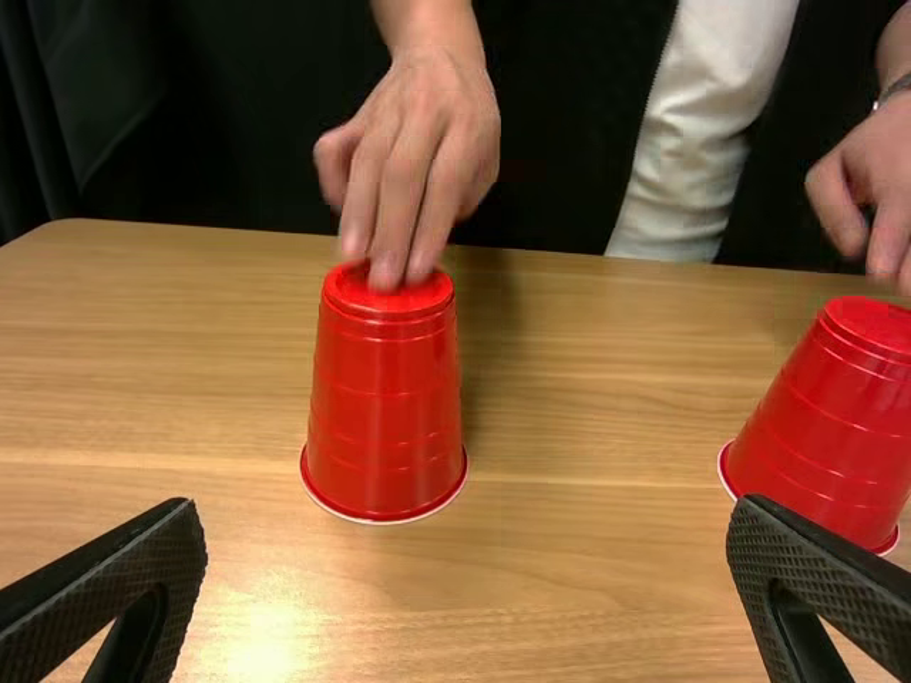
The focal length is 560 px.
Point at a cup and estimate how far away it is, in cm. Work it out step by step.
Location: (385, 461)
Edges: (377, 522), (403, 287)
Apparent size = √((403 - 377)² + (522 - 287)²) = 236 px
Real size ≈ 11.9 cm
Depth = focal length × real size / apparent size = 560 × 11.9 / 236 = 28.2 cm
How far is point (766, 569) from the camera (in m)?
0.072
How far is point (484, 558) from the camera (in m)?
0.270
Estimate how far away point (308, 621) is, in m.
0.234
